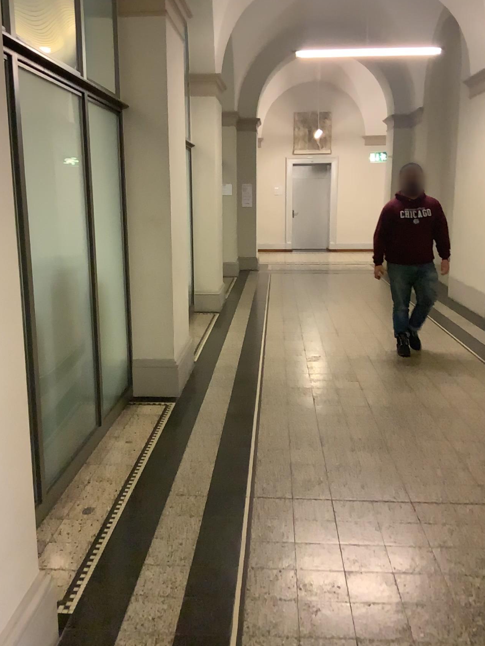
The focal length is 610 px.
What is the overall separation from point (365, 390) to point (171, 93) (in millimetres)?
2710

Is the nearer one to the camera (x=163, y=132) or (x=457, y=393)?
(x=163, y=132)

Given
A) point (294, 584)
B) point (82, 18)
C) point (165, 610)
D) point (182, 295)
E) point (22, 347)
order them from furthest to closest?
point (182, 295) → point (82, 18) → point (294, 584) → point (165, 610) → point (22, 347)

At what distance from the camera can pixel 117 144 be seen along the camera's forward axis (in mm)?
4369

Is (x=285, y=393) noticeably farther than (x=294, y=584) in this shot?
Yes

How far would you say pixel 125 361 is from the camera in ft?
15.6

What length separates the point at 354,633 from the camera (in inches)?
87.6

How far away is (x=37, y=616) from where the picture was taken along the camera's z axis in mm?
2059

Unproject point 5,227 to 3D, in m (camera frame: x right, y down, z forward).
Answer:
(-0.67, -0.27, 1.70)

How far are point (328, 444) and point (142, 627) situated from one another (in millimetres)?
1853

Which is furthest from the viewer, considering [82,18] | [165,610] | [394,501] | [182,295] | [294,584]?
[182,295]

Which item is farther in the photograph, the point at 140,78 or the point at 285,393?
the point at 285,393

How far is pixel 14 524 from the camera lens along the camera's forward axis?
188cm

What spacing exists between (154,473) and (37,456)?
1479mm

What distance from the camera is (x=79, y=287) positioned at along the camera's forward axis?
140 inches

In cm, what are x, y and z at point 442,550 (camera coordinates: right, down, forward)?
(88, 100, 272)

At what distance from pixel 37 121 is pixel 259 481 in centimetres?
217

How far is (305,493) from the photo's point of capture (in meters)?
3.23

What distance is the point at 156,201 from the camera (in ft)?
14.6

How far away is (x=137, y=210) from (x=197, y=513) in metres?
2.35

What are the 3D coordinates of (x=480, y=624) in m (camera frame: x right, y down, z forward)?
(0.87, 1.10, 2.26)

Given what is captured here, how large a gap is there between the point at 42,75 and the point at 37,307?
1101mm

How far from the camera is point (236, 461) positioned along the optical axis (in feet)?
11.8
